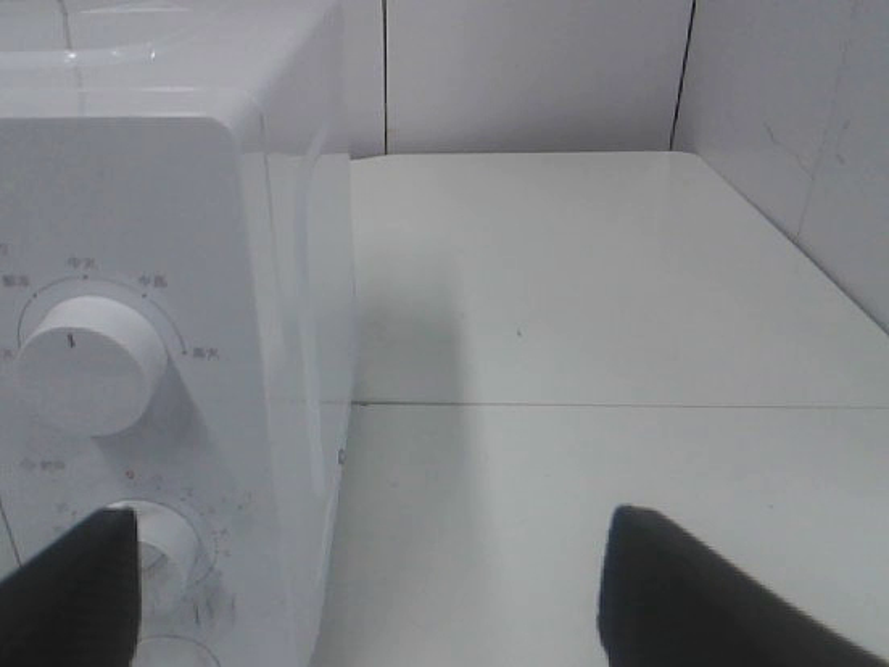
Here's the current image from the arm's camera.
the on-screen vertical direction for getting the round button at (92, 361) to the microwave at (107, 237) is up
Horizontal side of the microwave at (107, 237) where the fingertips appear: right
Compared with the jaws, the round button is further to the left in the image.
